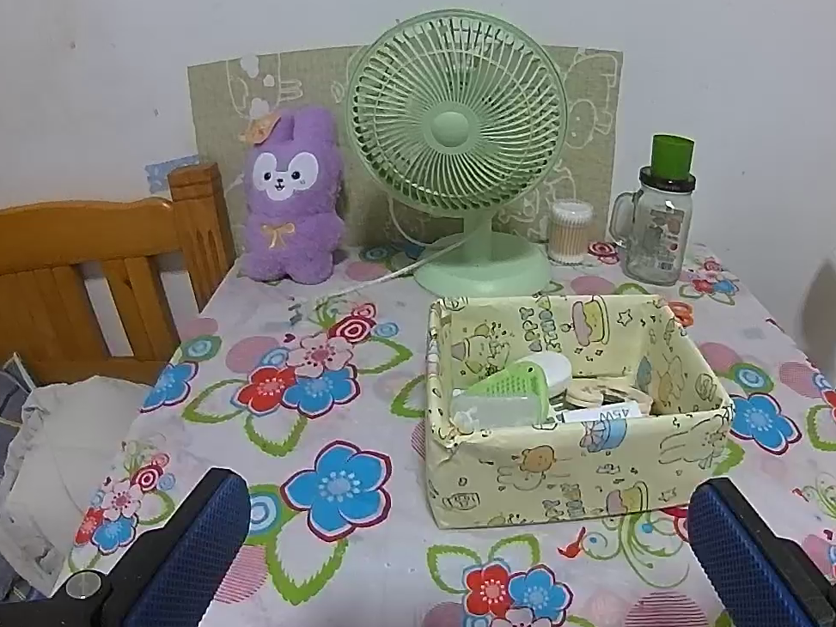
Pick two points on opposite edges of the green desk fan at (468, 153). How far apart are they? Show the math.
True span ~ 20.4 cm
Opposite edges: (357, 153), (558, 153)
Apparent span = 558 - 357 = 201 px
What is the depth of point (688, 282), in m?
0.665
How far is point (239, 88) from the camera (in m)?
0.625
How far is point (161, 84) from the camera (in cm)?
60.4
